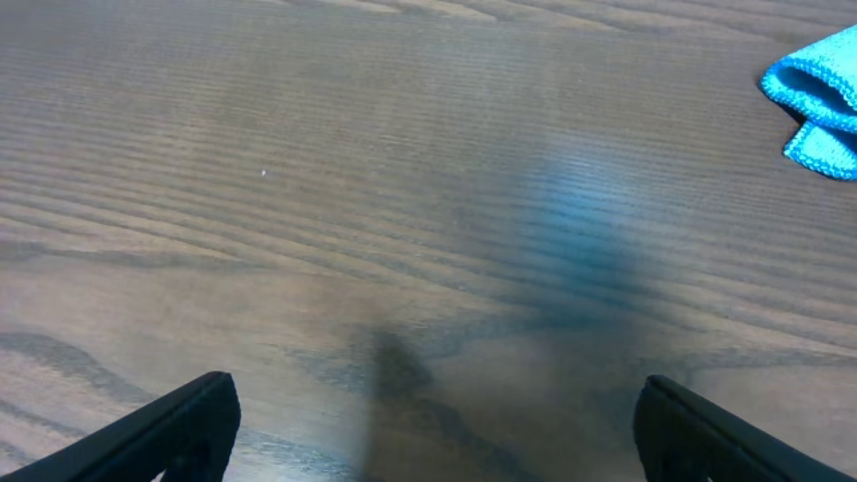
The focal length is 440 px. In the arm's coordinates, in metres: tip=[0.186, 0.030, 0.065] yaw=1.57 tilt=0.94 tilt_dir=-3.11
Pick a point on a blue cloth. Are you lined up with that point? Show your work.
Blue cloth: pixel (810, 81)
Where the gripper would land, going straight down: (437, 428)
Offset right in the image ≈ 0.183 m
Offset up in the image ≈ 0.155 m
Image right, in the arm's axes = (cos(yaw), sin(yaw)) = (cos(1.57), sin(1.57)) = (0.001, 1.000)
Image up, in the arm's axes = (-sin(yaw), cos(yaw)) = (-1.000, 0.001)
Move = offset right × image right + offset up × image up = 0.183 × (0.001, 1.000) + 0.155 × (-1.000, 0.001) = (-0.155, 0.183) m
Target = tip + move = (0.186, 0.030) + (-0.155, 0.183) = (0.031, 0.213) m
Length of the move = √((-0.155)² + 0.183²) = 0.240 m
Lined up (within 0.02 m)? 0.240 ≥ 0.02, so no
